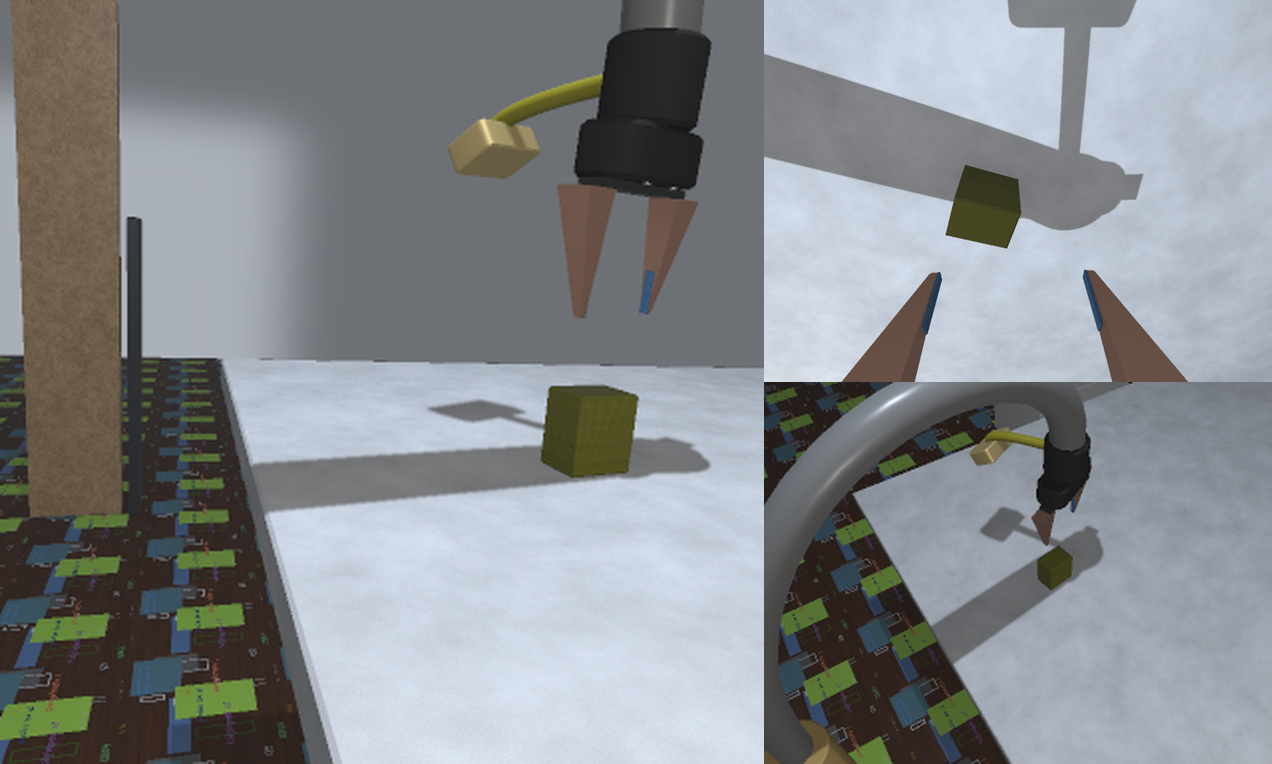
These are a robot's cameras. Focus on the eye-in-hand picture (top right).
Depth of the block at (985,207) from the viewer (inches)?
About 7.2in.
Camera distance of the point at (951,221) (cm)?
About 18.7cm.
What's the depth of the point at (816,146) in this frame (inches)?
About 8.4in.
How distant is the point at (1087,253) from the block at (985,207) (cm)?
About 15.1cm.
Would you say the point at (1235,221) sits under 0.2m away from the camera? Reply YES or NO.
NO.
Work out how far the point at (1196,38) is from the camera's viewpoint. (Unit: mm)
About 185mm.
